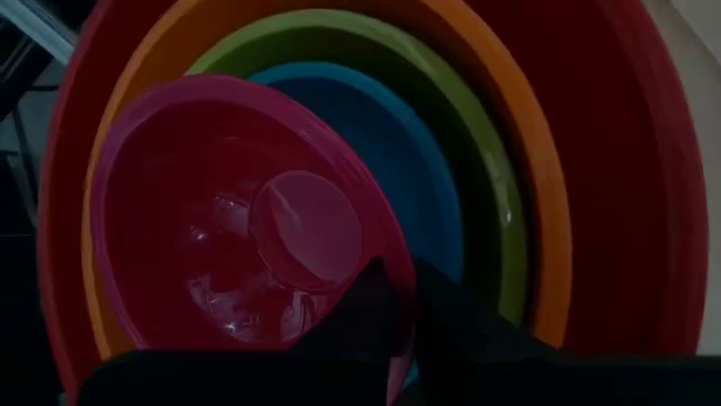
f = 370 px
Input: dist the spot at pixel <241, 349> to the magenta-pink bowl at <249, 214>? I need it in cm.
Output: My estimate is 5 centimetres.
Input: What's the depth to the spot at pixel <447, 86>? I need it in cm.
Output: 13 centimetres.
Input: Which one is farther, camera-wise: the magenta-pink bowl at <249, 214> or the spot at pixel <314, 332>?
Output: My answer is the magenta-pink bowl at <249, 214>.
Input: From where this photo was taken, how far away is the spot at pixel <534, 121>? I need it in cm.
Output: Estimated at 11 centimetres.
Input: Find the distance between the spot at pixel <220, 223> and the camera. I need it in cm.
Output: Approximately 15 centimetres.
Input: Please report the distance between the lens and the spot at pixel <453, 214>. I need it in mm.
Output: It's 130 millimetres away.
